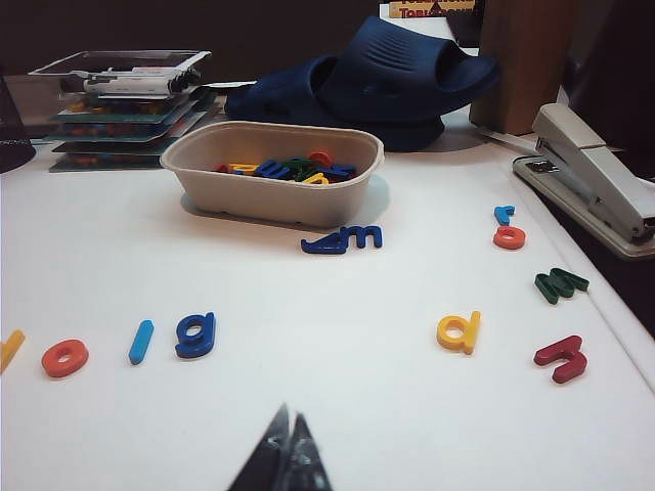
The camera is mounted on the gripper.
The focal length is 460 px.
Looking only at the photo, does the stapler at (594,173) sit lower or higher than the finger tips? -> higher
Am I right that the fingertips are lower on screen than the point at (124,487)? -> no
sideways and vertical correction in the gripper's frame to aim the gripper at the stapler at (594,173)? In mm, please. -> right: 202, then down: 59
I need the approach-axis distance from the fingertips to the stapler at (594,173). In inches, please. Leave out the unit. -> 10.8
